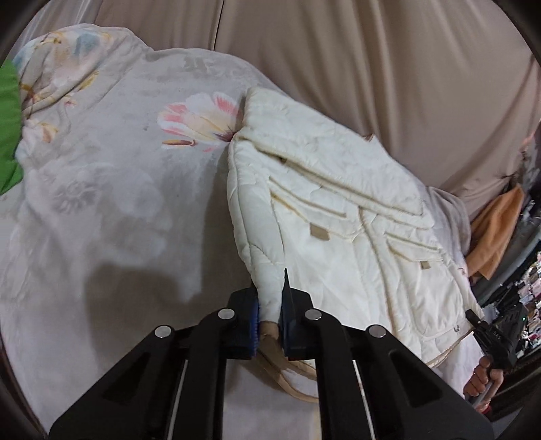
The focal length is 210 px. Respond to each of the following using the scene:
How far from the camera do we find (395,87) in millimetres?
413

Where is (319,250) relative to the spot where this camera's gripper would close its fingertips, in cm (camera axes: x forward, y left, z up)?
(11.7, -6.1, -0.1)

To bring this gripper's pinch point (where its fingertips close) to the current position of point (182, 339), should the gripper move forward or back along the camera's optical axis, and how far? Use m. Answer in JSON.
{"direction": "back", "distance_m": 0.064}

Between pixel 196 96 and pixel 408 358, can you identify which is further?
pixel 196 96

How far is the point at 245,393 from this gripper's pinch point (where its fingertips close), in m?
0.128

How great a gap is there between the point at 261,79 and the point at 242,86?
8.0cm

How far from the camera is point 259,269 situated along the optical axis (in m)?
0.107

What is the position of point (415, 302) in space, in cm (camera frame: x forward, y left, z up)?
(27.0, -24.8, -13.9)

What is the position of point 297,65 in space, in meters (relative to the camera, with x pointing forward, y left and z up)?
(0.437, -0.074, 0.413)

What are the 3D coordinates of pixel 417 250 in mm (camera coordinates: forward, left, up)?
(355, -312, -63)

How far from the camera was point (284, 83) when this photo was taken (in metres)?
0.490

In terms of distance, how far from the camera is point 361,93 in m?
0.463

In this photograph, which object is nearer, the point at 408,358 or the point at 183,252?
the point at 408,358

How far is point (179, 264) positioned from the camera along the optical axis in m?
0.196

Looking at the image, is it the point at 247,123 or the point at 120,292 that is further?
the point at 247,123

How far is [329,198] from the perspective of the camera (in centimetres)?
31.1

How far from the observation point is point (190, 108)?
342 millimetres

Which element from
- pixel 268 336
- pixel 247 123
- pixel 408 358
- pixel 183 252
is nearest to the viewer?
pixel 408 358

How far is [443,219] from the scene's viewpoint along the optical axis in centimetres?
60.3

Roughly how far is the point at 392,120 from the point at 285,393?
0.701 metres

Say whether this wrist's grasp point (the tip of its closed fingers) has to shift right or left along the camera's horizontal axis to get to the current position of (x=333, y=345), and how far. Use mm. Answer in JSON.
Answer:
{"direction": "right", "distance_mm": 22}

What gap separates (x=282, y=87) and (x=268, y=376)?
0.631 meters

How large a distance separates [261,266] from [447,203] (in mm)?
888

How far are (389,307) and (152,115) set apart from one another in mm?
502

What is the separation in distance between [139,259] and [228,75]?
0.452 m

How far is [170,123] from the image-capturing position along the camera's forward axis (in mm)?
311

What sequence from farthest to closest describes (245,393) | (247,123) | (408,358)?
(247,123), (245,393), (408,358)
